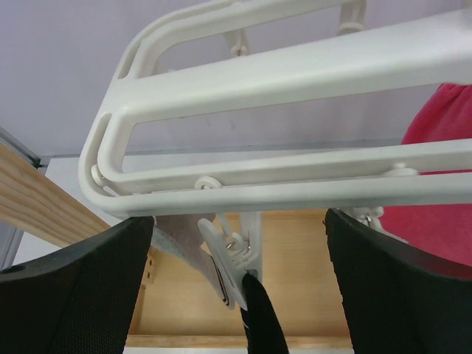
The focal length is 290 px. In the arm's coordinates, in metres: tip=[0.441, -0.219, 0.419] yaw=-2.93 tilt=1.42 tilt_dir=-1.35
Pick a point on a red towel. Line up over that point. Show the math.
Red towel: pixel (436, 228)
Where the gripper would land: (236, 214)
Gap right in the image ≈ 0.248 m
Gap up in the image ≈ 0.073 m, after correcting for the viewing angle (in raw pixels, the point is below the landing spot)
Image right, in the arm's axes = (cos(yaw), sin(yaw)) = (cos(-2.93), sin(-2.93)) = (-0.978, -0.210)
Image up, in the arm's axes = (-sin(yaw), cos(yaw)) = (0.210, -0.978)
Move = gap right × image right + gap up × image up = 0.248 × (-0.978, -0.210) + 0.073 × (0.210, -0.978) = (-0.227, -0.123) m
New position = tip + move = (0.441, -0.219) + (-0.227, -0.123) = (0.214, -0.342) m
Length of the move = √((-0.227)² + (-0.123)²) = 0.258 m
Lined up before the move (within 0.02 m)? 0.258 ≥ 0.02, so no
